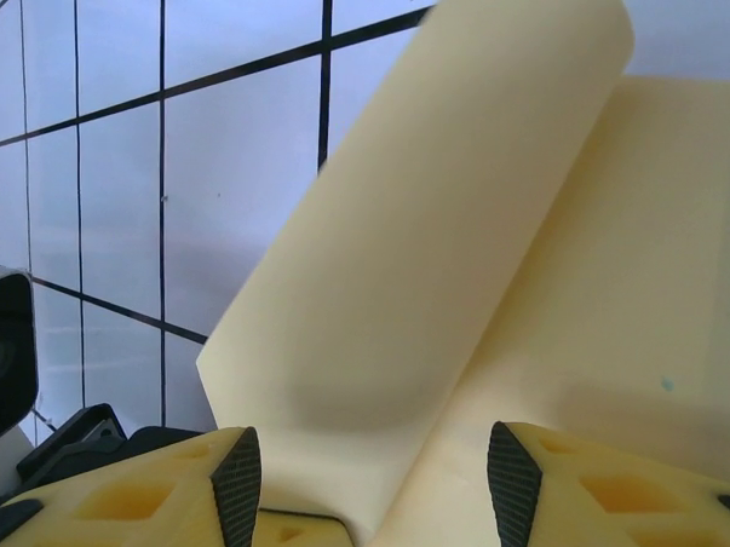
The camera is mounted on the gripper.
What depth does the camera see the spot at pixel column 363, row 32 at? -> 13 centimeters
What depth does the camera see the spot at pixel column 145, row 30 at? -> 21 centimeters
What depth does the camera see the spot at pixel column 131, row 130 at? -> 22 centimeters
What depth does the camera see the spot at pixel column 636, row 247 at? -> 9 centimeters
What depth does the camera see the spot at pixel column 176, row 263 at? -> 20 centimeters
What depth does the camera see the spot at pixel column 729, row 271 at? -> 8 centimeters
